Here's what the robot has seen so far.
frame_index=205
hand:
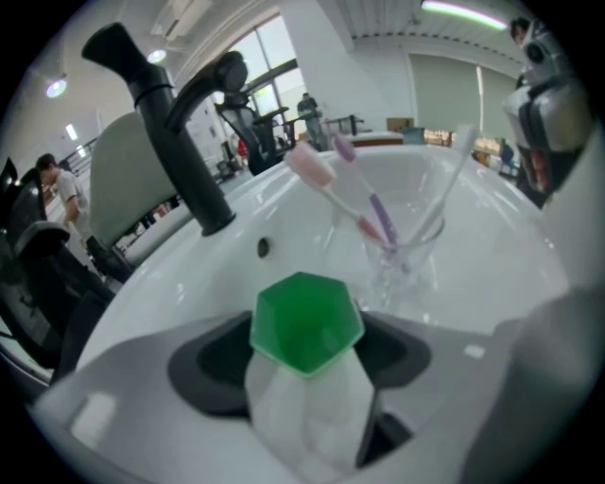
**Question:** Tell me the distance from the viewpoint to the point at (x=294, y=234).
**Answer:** About 18.1 cm

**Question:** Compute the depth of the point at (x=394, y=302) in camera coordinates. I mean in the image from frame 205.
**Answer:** About 15.1 cm

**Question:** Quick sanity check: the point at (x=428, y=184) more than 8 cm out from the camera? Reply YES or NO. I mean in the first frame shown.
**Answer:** YES

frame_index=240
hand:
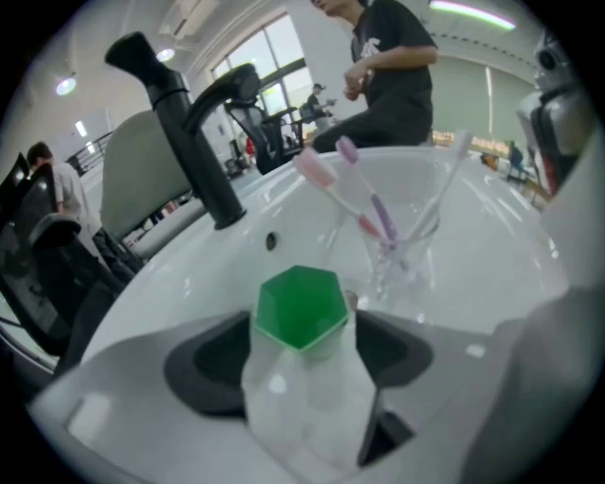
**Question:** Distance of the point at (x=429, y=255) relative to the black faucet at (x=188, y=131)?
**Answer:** About 34.1 cm

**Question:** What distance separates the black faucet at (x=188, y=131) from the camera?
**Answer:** About 9.1 cm

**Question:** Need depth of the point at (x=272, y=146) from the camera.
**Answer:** About 91.9 cm

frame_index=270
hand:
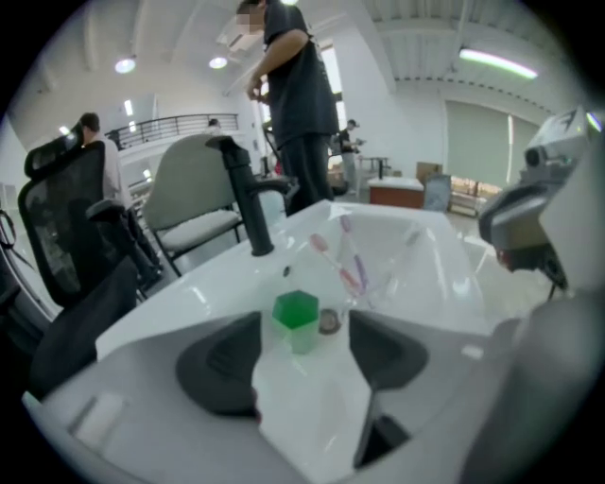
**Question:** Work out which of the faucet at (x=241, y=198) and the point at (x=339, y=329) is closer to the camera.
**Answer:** The faucet at (x=241, y=198)

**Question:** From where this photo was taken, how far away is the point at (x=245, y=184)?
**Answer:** About 19.6 cm

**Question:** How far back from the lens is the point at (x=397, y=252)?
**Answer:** About 33.7 cm

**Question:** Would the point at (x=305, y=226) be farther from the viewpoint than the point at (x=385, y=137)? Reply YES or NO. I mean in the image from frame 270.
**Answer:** NO

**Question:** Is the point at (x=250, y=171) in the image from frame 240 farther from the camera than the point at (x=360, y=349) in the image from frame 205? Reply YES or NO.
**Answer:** YES

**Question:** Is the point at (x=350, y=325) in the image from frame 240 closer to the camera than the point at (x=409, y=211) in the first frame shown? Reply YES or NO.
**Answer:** YES

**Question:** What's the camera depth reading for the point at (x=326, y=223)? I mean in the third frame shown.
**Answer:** About 35.0 cm

